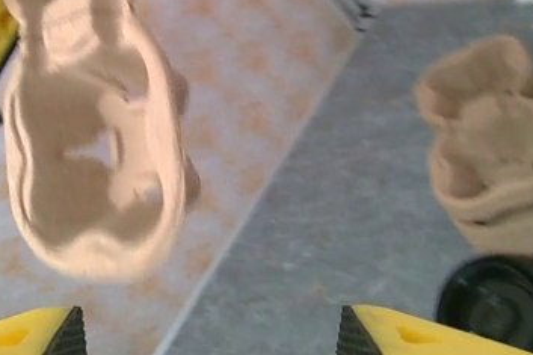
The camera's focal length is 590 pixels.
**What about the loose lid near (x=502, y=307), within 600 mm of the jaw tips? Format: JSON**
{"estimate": true}

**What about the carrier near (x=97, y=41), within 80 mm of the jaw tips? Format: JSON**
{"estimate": false}

